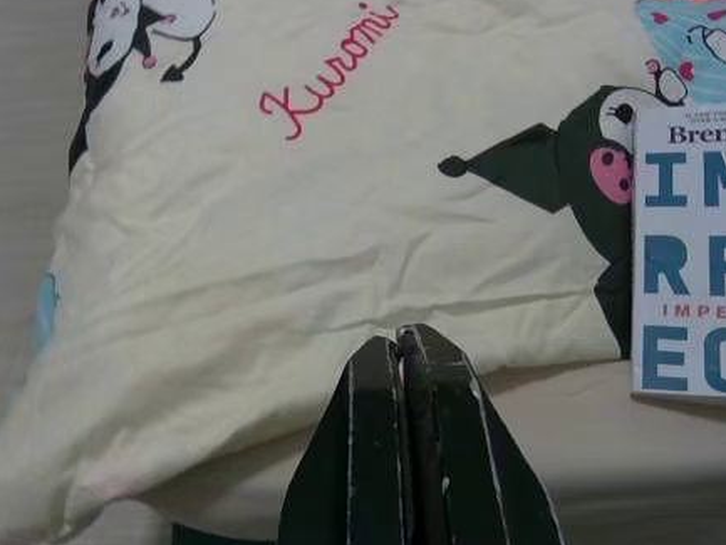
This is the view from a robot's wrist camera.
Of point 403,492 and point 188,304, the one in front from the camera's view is point 403,492.
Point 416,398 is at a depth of 8.6 cm.
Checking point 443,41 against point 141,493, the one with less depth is point 141,493.
